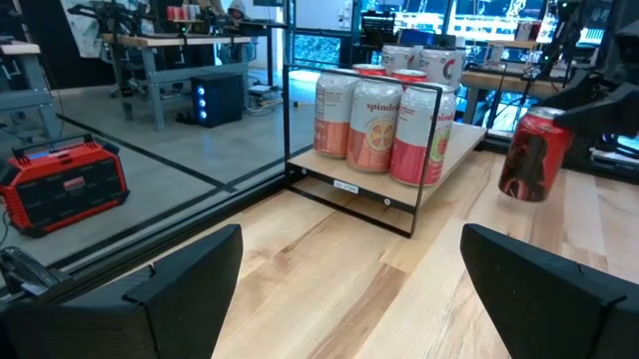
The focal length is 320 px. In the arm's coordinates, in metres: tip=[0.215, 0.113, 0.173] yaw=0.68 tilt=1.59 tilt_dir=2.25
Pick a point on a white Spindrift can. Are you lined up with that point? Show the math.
White Spindrift can: pixel (411, 145)
Where the gripper would land if lowered vertically: below the picture
Gap right in the picture ≈ 0.093 m
Gap up in the picture ≈ 0.272 m
Picture right, in the arm's axes = (cos(yaw), sin(yaw)) = (cos(0.68), sin(0.68)) = (0.778, 0.629)
Picture up, in the arm's axes = (-sin(yaw), cos(yaw)) = (-0.629, 0.778)
Move = gap right × picture right + gap up × picture up = 0.093 × (0.778, 0.629) + 0.272 × (-0.629, 0.778) = (-0.099, 0.270) m
Target = tip + move = (0.215, 0.113) + (-0.099, 0.270) = (0.116, 0.383) m
Length of the move = √((-0.099)² + 0.270²) = 0.288 m
Lined up (within 0.02 m)? 0.288 ≥ 0.02, so no
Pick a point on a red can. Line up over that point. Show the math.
Red can: pixel (540, 145)
Where the gripper would land if lowered vertically: below the picture
Gap right in the picture ≈ 0.248 m
Gap up in the picture ≈ 0.277 m
Picture right, in the arm's axes = (cos(yaw), sin(yaw)) = (cos(0.68), sin(0.68)) = (0.778, 0.629)
Picture up, in the arm's axes = (-sin(yaw), cos(yaw)) = (-0.629, 0.778)
Move = gap right × picture right + gap up × picture up = 0.248 × (0.778, 0.629) + 0.277 × (-0.629, 0.778) = (0.019, 0.371) m
Target = tip + move = (0.215, 0.113) + (0.019, 0.371) = (0.234, 0.484) m
Length of the move = √(0.019² + 0.371²) = 0.371 m
Lined up to begin with (within 0.02 m)? 0.371 ≥ 0.02, so no
